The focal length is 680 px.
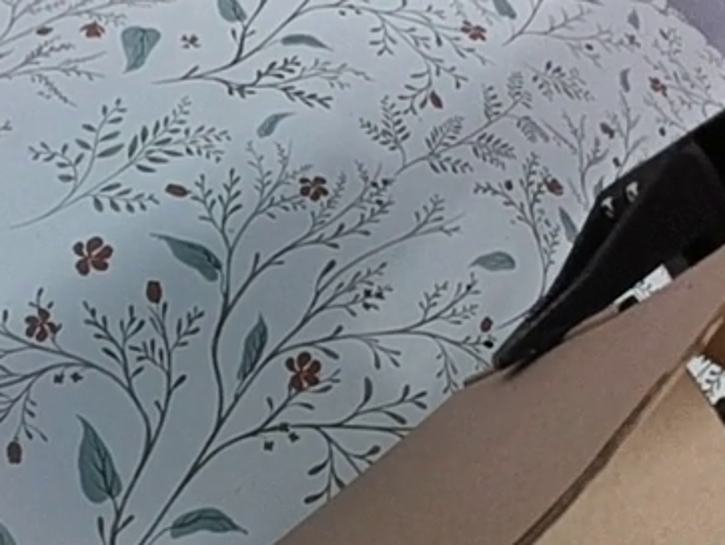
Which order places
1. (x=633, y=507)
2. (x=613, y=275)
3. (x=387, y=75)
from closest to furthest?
(x=633, y=507)
(x=613, y=275)
(x=387, y=75)

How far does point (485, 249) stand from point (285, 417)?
0.442 ft

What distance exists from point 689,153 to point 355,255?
167 millimetres

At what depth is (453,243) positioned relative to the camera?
32.5 cm

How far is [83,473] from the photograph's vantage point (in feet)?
0.714

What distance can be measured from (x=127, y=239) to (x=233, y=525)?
4.79 inches

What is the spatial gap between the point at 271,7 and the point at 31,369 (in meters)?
0.237

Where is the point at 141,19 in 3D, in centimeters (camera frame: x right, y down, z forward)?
(-11.0, -13.3, 32.3)

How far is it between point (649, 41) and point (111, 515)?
50.9cm

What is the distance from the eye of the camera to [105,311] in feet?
0.813

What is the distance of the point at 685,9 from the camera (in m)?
0.591

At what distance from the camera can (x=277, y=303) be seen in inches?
10.87

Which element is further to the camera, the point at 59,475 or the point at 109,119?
the point at 109,119

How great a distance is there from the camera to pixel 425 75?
1.229 ft

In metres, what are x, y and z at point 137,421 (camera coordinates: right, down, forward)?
(-0.081, 0.054, 0.233)

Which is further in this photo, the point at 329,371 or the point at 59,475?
the point at 329,371

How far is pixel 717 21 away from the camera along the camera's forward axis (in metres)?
0.576

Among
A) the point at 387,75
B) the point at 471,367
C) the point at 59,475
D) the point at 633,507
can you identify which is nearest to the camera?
the point at 633,507

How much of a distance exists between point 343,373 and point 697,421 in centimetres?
15.7

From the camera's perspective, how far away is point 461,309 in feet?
1.013

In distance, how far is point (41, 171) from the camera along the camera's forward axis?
0.265 meters

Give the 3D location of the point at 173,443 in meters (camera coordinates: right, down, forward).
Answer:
(-0.068, 0.062, 0.235)

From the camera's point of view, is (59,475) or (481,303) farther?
(481,303)
